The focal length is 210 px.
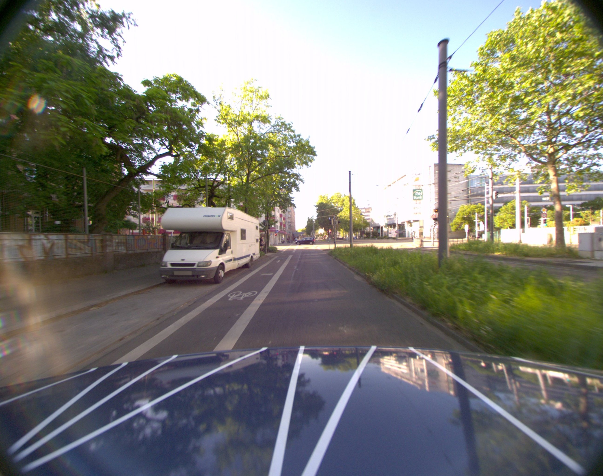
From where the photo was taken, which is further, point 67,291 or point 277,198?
point 277,198

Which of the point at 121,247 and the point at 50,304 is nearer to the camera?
the point at 50,304

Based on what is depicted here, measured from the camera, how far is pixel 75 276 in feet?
26.5

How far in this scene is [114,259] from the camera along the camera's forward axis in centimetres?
976

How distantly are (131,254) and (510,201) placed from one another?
9227cm

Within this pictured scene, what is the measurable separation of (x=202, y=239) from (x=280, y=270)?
158 inches

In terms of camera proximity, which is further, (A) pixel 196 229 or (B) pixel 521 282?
(A) pixel 196 229

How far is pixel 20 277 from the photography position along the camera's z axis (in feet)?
21.3

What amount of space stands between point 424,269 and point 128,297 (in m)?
8.23

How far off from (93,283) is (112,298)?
311 cm

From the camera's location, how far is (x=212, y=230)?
743cm

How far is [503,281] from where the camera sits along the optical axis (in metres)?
4.45

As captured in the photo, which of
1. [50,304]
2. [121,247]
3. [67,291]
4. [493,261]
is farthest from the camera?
[493,261]

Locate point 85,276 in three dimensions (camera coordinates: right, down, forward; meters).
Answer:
(-8.66, 1.45, 8.42)

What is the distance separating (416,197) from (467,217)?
1689 cm

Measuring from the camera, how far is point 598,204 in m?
64.0

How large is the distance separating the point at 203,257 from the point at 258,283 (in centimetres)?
219

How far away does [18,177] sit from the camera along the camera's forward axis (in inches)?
290

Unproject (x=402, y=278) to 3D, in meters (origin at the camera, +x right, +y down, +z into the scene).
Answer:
(2.87, 1.10, 6.09)

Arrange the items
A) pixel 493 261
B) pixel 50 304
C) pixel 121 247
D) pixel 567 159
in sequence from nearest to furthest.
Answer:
1. pixel 50 304
2. pixel 121 247
3. pixel 493 261
4. pixel 567 159

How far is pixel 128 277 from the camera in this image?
29.8 ft

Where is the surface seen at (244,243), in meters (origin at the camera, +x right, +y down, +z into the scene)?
(-2.83, 0.14, 10.37)

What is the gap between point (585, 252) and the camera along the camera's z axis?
10.0 metres
